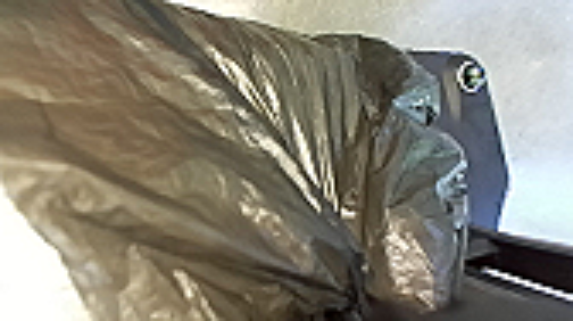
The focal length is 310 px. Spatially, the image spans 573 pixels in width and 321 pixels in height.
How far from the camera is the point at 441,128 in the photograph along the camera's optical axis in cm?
52.7

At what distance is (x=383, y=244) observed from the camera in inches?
5.02

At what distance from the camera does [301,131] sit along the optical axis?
5.43 inches

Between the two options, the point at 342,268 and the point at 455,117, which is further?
the point at 455,117

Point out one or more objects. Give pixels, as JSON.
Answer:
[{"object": "trash bag", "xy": [213, 162]}]

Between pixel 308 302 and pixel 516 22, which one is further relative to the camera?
pixel 516 22

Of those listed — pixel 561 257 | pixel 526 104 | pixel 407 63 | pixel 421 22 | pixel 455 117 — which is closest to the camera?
pixel 407 63

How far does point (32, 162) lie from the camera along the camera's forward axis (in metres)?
0.114

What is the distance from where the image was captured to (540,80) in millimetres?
1071

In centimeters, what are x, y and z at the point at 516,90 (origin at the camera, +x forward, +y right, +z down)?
(103.9, 77.4, -23.6)

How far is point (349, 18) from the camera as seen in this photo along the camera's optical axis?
84.6cm

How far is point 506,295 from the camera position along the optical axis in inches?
6.74

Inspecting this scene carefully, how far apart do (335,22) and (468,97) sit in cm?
42.4

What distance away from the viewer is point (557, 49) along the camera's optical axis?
110.0cm

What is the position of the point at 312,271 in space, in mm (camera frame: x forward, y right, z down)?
(123, 10, 44)

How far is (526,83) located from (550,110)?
0.467 feet

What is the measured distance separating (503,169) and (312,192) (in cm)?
57.8

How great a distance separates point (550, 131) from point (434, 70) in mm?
860
